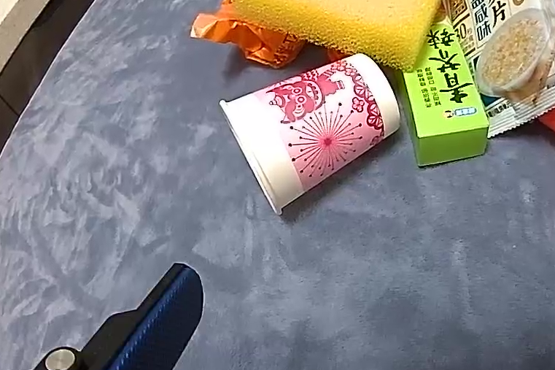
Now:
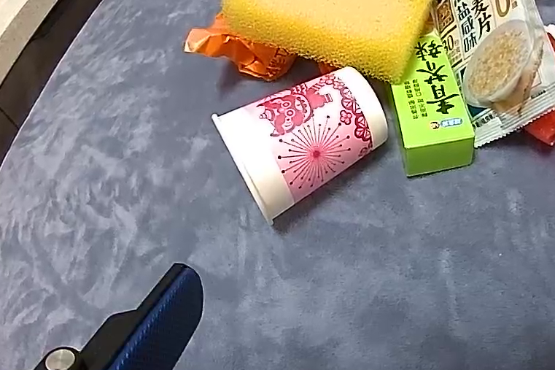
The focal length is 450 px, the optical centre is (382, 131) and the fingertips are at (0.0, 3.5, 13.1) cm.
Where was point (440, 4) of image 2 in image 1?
out of view
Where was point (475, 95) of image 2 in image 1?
[488, 84]
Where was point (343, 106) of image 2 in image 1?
[355, 93]
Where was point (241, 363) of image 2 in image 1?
[247, 355]
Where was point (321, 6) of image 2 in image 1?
out of view
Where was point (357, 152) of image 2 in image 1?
[369, 141]
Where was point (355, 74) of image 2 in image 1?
[367, 61]
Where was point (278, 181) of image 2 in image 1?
[287, 170]
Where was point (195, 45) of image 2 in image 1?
[201, 31]
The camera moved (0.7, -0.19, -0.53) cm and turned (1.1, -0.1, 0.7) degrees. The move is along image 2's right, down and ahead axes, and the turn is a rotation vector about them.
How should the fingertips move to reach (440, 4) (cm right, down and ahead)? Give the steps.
In image 1: out of view, so can't triangulate
Estimated depth ≈ 29.6 cm
Right of the camera ≈ 4.0 cm
Down from the camera ≈ -8.6 cm
From the fingertips = (right, down, depth) − fingertips = (4.0, -8.6, 29.6) − (0.0, 3.5, 13.1) = (4.0, -12.1, 16.5) cm
If I closed now, would that point be between the fingertips? no
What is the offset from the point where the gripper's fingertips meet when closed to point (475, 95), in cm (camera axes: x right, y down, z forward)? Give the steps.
In image 1: (488, 84)
Lens distortion: too large to triangulate
Estimated depth ≈ 25.9 cm
Right of the camera = (x − centre x) × depth ÷ focal length = (475 − 382) × 25.9 ÷ 450 = 5.4 cm
Down from the camera = (y − centre y) × depth ÷ focal length = (95 − 131) × 25.9 ÷ 450 = -2.1 cm
From the fingertips = (right, down, depth) − fingertips = (5.4, -2.1, 25.9) − (0.0, 3.5, 13.1) = (5.4, -5.6, 12.8) cm
If I closed now, would that point be between the fingertips? no
